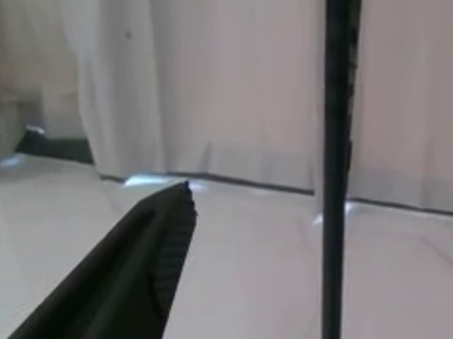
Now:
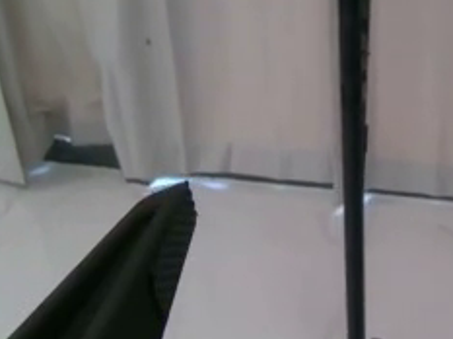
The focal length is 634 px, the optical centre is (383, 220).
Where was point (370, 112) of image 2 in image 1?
[356, 118]
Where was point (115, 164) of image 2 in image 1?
[89, 160]
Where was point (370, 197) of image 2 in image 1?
[351, 206]
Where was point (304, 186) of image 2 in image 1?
[284, 191]
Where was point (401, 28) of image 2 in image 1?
[392, 34]
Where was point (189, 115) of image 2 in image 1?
[168, 113]
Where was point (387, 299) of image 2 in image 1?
[366, 315]
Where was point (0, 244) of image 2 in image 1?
out of view
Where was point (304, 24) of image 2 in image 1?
[292, 25]
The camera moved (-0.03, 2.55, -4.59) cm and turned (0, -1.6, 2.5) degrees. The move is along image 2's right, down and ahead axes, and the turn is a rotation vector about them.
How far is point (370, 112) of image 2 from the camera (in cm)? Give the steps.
Match in image 1: (356, 118)
Lens distortion: small
With the camera's turn undone = (356, 118) rotated by (0, 1.6, -2.5) degrees = (369, 119)
Shift in y = 119 - 112 = 7 px, too small to triangulate
Depth ≈ 151.8 cm
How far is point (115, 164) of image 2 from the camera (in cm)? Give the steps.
Match in image 1: (89, 160)
Lens distortion: small
With the camera's turn undone = (89, 160) rotated by (0, 1.6, -2.5) degrees = (108, 173)
Shift in y = 173 - 164 = 9 px, too small to triangulate
Depth ≈ 169.4 cm
